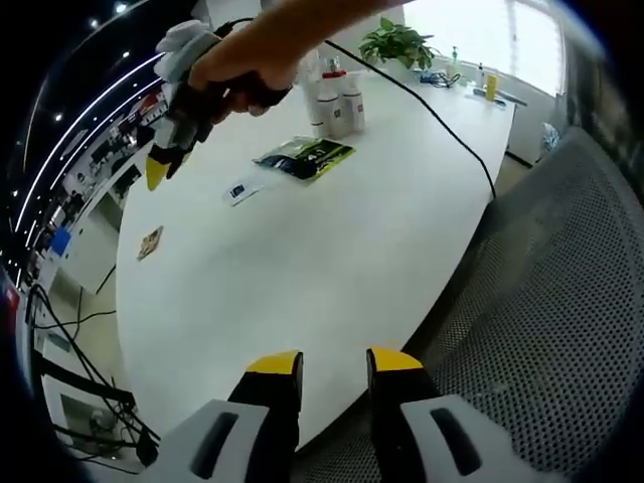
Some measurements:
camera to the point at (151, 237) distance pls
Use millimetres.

About 295 mm

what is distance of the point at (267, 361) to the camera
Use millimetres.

About 92 mm

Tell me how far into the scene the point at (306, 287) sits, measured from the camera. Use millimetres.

About 189 mm

